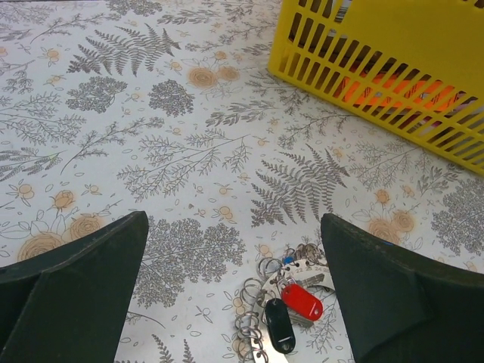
### Left or right: which way must the jaws travel to line up with the red key at pixel [296, 298]? Answer in a sentence.
Measured against the claw, the red key at pixel [296, 298] lies right.

### I need to center on the yellow basket at pixel [397, 62]. Shift left or right? Answer in a sentence.
With respect to the fingers, the yellow basket at pixel [397, 62] is located on the right.

### Ignoring left-right and up-down, how far ahead of the fingers along the tool axis is the red key at pixel [296, 298]? Answer in a sentence.
In the pointing direction, the distance still to close between the jaws and the red key at pixel [296, 298] is 0.7 inches.

